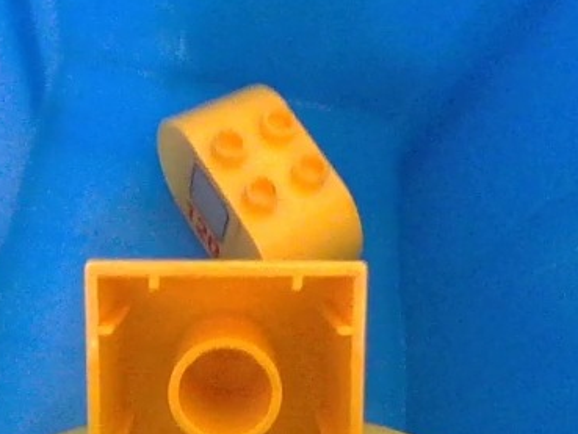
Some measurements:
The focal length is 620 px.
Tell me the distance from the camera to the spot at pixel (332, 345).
approx. 8.0 cm
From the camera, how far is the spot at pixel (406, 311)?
approx. 19.4 cm
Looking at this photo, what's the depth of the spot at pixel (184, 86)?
approx. 21.6 cm
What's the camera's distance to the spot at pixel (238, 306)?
approx. 8.1 cm
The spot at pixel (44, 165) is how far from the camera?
approx. 19.0 cm
